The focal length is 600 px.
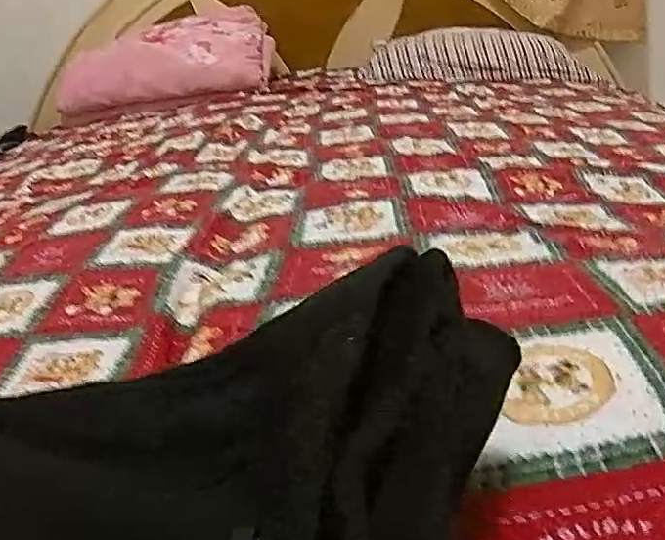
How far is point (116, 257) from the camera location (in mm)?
482

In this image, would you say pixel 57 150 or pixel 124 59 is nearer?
pixel 57 150

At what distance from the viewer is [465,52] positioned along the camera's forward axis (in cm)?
148.3

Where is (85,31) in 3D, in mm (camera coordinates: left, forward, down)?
(778, 1740, -803)

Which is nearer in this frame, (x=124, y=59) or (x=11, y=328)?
(x=11, y=328)

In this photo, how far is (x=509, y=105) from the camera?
1.046m

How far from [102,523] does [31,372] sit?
9.12 inches

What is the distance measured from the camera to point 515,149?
710mm

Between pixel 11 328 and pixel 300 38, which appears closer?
pixel 11 328

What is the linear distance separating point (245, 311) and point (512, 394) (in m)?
0.190

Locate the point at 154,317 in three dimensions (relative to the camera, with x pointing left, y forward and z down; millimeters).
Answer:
(115, 379, 28)

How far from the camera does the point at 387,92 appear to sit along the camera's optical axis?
123.2cm

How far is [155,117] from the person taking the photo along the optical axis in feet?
4.373

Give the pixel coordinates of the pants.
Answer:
[122, 495]

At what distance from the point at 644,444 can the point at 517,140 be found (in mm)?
645

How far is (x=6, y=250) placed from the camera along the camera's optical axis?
0.549 metres

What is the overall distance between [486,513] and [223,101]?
1335 millimetres

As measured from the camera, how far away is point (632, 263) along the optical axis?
329 mm
